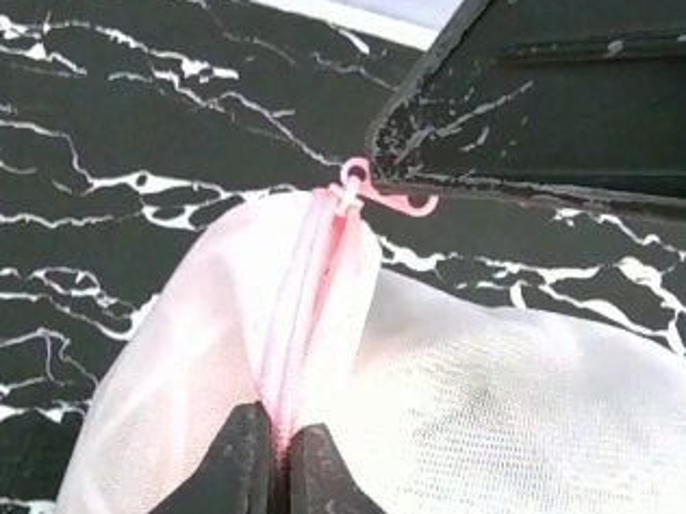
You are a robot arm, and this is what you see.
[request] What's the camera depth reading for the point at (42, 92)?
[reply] It's about 379 mm away.
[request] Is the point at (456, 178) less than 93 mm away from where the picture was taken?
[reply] No
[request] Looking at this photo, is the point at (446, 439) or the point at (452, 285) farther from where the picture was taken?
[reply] That's the point at (452, 285).
